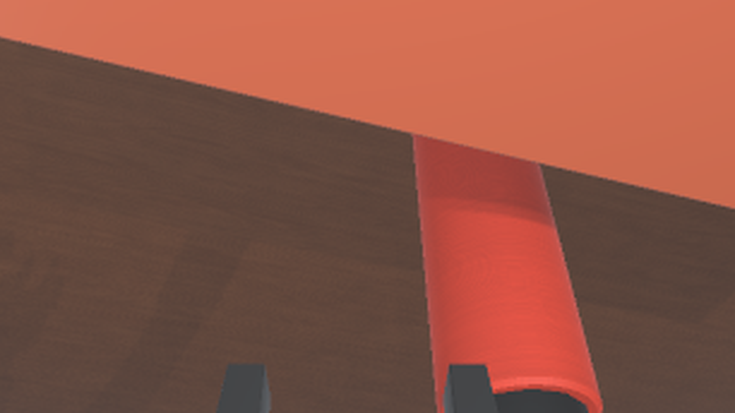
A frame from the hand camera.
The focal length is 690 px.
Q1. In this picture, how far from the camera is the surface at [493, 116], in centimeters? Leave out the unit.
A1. 25

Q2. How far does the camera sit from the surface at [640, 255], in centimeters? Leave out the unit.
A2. 158

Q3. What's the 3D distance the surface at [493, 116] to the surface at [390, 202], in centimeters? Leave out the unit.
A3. 120

